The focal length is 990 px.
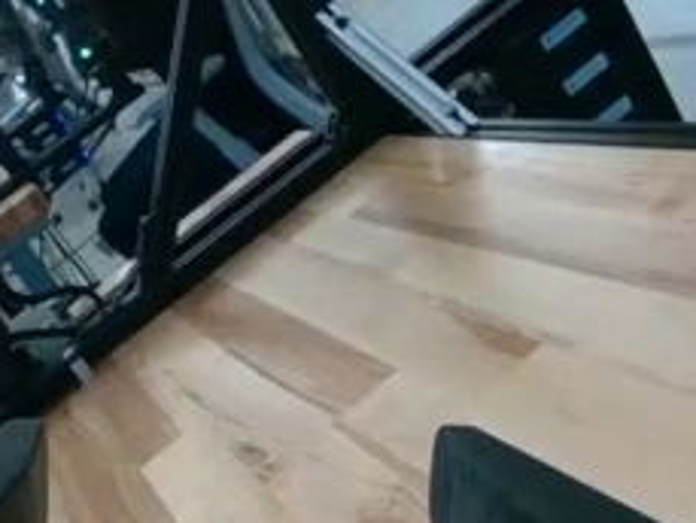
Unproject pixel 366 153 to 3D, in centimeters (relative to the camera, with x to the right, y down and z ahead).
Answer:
(1.1, -8.5, 80.8)

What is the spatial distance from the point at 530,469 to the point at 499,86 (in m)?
0.773

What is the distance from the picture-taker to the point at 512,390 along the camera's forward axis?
0.434 metres

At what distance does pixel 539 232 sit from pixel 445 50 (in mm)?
346

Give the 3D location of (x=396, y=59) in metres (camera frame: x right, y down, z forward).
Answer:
(0.032, -0.149, 0.757)

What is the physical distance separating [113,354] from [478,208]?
0.999 ft

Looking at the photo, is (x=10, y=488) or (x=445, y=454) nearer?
(x=10, y=488)

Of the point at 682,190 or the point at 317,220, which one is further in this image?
the point at 317,220

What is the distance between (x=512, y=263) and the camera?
0.528 metres

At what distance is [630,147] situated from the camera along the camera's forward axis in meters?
0.568

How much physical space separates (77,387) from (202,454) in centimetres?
22.7

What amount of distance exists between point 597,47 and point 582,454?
561mm

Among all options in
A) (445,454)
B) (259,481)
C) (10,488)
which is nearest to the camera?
(10,488)

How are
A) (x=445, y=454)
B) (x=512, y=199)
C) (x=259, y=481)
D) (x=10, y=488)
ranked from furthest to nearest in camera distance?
(x=512, y=199), (x=259, y=481), (x=445, y=454), (x=10, y=488)

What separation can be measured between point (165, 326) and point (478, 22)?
367 mm

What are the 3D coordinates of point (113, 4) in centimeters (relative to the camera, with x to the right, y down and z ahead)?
(-41.0, -44.8, 169.4)

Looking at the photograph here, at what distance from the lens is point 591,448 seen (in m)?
0.379

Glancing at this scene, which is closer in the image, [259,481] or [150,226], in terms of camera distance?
[259,481]

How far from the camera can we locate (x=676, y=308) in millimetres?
424

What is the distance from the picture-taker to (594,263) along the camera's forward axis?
1.599 feet

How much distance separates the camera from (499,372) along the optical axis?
1.480ft

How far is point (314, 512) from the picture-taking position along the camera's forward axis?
17.03 inches

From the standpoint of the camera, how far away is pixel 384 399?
482mm
